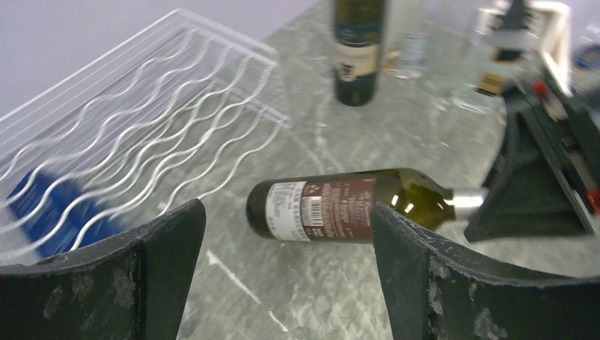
Query: If we only count the gripper's forward direction, how far is the wine bottle at pixel 313,208 from the fingertips (cm)? Reply in plain English.
Result: Ignoring sideways offset, the wine bottle at pixel 313,208 is ahead of the fingertips along the tool axis by 6.6 cm.
Query: Where's the wine bottle at pixel 313,208 relative to the claw, left or right? Reply in plain English.
Result: The wine bottle at pixel 313,208 is positioned to the gripper's right.
